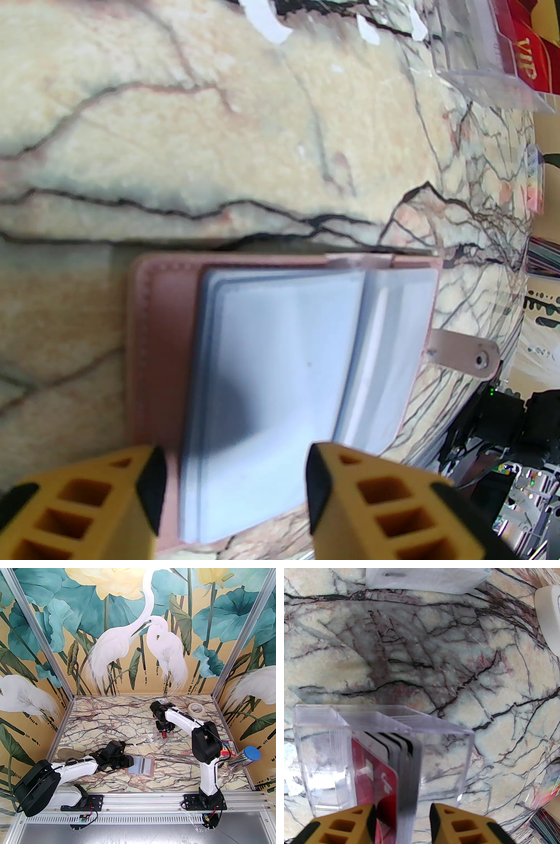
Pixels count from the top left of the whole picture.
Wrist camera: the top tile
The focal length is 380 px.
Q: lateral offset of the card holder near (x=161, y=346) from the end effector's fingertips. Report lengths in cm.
Just about 1.1 cm to the left.
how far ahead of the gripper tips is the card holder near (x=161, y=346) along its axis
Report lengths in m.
That'd be 0.008 m.
